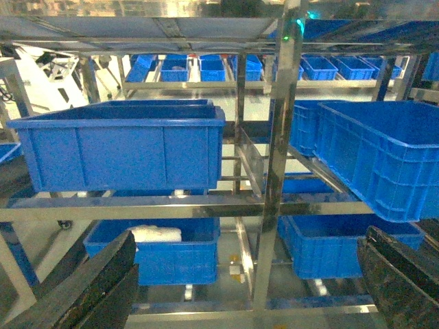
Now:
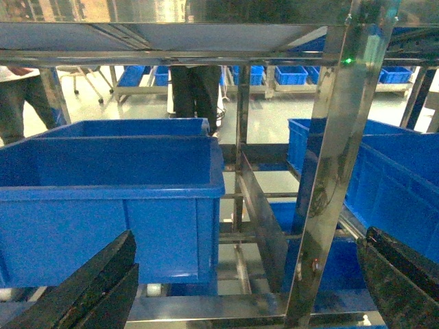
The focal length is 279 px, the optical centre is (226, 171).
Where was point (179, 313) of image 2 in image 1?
[196, 202]
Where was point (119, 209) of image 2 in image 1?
[159, 133]
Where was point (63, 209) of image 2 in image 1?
[125, 133]
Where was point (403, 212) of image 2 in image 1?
[344, 145]
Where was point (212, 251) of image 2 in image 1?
[217, 166]
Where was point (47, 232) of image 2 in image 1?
[114, 150]
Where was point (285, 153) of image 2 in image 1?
hidden
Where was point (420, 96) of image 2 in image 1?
[383, 81]
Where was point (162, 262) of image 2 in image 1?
[185, 173]
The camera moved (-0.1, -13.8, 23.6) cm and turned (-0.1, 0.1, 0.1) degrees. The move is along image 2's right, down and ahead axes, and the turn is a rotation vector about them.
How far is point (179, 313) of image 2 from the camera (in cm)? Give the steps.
Same point in image 1: (196, 202)
Lens distortion: small
Without the rotation = (196, 202) rotated by (0.1, -0.1, -0.1) degrees = (196, 202)
Disparity in y = 202 − 313 = -111 px
Pixels from centre = 202 − 171 = 31 px
Depth = (focal length × move down − pixels from centre × move ahead) ÷ disparity = (279 × (-13.8) − 31 × 23.6) ÷ (-111) = (-3850.2 − 731.6) ÷ (-111) = -4581.8 ÷ (-111) = 41.3 cm
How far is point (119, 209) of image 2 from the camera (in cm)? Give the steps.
Same point in image 1: (159, 133)
Lens distortion: small
Without the rotation = (159, 133) rotated by (0.1, -0.1, -0.1) degrees = (158, 133)
Disparity in y = 133 − 209 = -76 px
Pixels from centre = 133 − 171 = -38 px
Depth = (focal length × move down − pixels from centre × move ahead) ÷ disparity = (279 × (-13.8) − (-38) × 23.6) ÷ (-76) = (-3850.2 − (-896.8)) ÷ (-76) = -2953.4 ÷ (-76) = 38.9 cm
